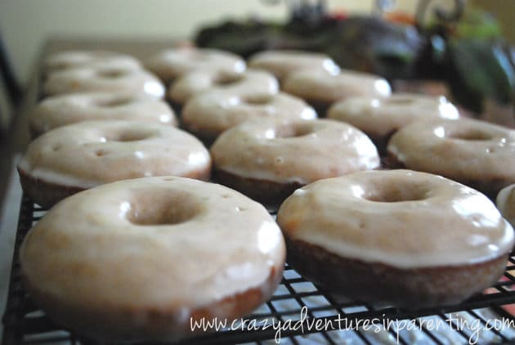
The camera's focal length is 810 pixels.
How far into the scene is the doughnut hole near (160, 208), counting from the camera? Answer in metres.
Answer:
0.272 m
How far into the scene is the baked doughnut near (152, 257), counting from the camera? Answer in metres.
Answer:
0.233 m
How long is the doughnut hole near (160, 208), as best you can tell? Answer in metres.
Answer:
0.026 m
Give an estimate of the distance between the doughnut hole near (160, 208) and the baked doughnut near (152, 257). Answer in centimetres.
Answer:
4.1 cm
